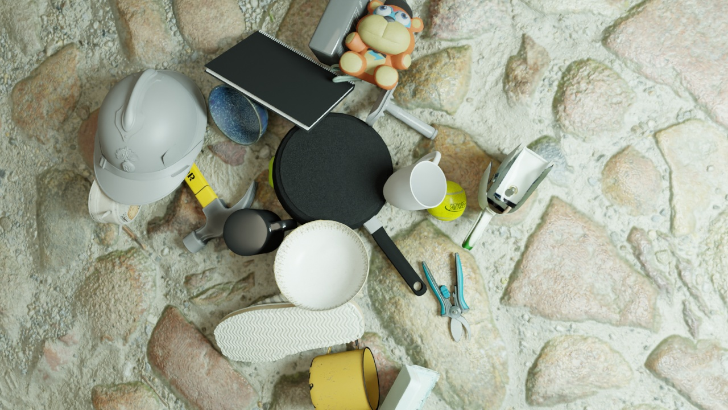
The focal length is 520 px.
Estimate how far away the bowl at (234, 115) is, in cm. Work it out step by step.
Opposite edges: (208, 97), (263, 134)
True size ≈ 11.5 cm
Size in pixels = √((263 − 208)² + (134 − 97)²) = 66 px
Distance = focal length × true size ÷ size in pixels = 520 × 11.5 ÷ 66 = 90.6 cm
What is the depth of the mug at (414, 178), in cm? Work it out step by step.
Opposite edges: (383, 186), (446, 186)
True size ≈ 10.0 cm
Size in pixels = 446 − 383 = 63 px
Distance = focal length × true size ÷ size in pixels = 520 × 10.0 ÷ 63 = 82.5 cm
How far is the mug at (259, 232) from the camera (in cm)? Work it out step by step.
Opposite edges: (225, 221), (297, 226)
True size ≈ 12.2 cm
Size in pixels = √((297 − 225)² + (226 − 221)²) = 72 px
Distance = focal length × true size ÷ size in pixels = 520 × 12.2 ÷ 72 = 88.1 cm
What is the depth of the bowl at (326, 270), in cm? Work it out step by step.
Opposite edges: (273, 266), (369, 266)
True size ≈ 15.0 cm
Size in pixels = 369 − 273 = 96 px
Distance = focal length × true size ÷ size in pixels = 520 × 15.0 ÷ 96 = 81.2 cm
